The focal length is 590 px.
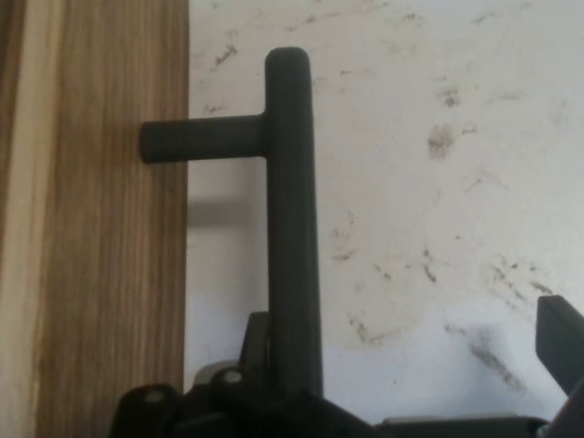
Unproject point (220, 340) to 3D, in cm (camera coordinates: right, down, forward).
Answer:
(-2.9, 4.9, 24.0)

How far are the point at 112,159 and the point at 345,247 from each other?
108mm

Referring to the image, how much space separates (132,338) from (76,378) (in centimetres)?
3.7

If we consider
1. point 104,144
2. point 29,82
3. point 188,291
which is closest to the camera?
point 29,82

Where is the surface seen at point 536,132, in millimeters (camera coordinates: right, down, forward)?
(100, -35, 246)

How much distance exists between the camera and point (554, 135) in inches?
9.63

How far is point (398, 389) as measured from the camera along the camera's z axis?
0.227m

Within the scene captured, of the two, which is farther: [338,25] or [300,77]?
[338,25]

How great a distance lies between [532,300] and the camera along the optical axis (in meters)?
0.229

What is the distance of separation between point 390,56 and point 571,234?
0.106m

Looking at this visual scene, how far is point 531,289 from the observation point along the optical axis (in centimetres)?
23.0

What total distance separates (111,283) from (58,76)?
0.185 ft

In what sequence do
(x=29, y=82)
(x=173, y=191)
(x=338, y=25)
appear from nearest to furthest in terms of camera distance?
(x=29, y=82), (x=173, y=191), (x=338, y=25)

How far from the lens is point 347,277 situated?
0.240 metres

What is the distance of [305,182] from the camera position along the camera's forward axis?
18.4cm

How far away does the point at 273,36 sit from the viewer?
0.274 meters

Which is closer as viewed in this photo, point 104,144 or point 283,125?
point 104,144

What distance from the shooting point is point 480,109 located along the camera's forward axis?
0.252 meters

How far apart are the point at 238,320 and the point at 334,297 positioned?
4.0cm

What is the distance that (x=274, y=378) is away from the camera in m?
0.169

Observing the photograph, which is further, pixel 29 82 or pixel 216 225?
pixel 216 225

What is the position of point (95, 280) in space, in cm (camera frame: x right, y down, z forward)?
(-5.0, 1.6, 15.3)

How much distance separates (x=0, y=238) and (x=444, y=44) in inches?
8.03
